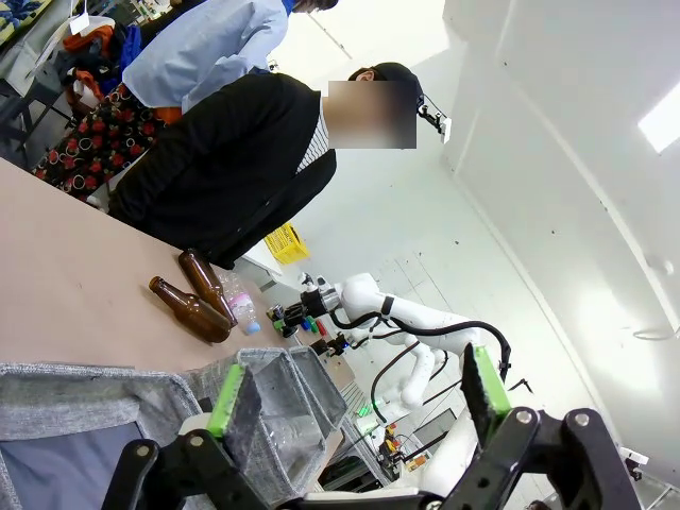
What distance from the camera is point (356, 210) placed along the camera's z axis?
3.864 meters

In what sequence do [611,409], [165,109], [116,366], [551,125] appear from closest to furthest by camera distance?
1. [116,366]
2. [165,109]
3. [551,125]
4. [611,409]

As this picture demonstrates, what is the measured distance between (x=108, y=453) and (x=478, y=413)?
36.1cm

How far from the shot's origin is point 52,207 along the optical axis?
0.429 metres

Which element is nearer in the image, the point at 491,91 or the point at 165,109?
the point at 165,109

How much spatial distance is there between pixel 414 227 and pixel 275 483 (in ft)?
11.462

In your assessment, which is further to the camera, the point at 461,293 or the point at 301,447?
the point at 461,293

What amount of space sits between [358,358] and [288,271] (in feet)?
4.538

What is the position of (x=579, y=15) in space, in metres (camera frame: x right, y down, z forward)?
(1.047, -1.077, 1.205)

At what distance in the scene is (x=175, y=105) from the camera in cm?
119.5

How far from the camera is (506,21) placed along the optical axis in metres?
1.664

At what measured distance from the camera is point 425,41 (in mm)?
2152

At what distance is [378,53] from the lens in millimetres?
2240

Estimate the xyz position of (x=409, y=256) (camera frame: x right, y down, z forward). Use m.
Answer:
(0.673, -0.043, 3.735)

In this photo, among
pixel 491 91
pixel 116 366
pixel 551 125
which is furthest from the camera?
pixel 491 91

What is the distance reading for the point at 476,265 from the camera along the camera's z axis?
3609 millimetres

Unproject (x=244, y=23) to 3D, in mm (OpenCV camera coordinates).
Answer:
(-326, -806, 1111)

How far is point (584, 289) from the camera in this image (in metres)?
2.589

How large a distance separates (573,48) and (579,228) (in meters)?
1.288

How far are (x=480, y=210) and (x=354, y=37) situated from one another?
2.447m

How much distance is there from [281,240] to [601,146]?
1.972 m

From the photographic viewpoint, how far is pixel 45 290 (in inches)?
13.62

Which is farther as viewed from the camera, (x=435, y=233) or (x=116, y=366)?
(x=435, y=233)
